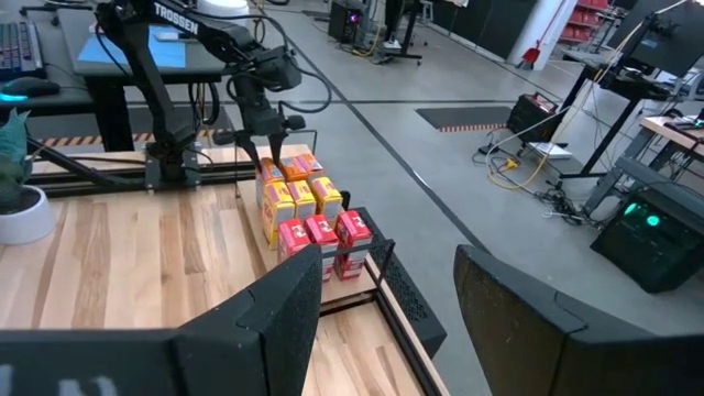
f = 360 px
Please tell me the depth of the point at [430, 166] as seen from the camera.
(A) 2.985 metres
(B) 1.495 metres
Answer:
A
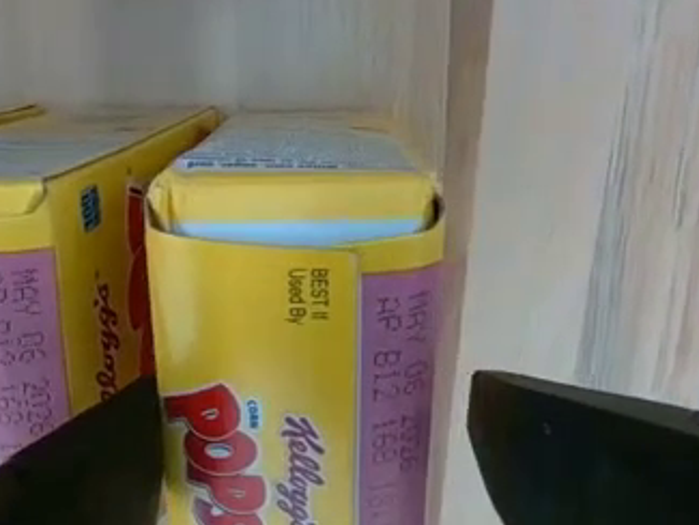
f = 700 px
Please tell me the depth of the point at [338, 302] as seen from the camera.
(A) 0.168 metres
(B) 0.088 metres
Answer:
B
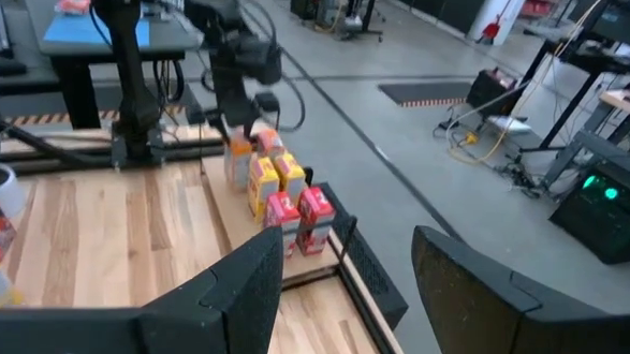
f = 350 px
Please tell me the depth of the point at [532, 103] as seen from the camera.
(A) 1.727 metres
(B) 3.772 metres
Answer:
B
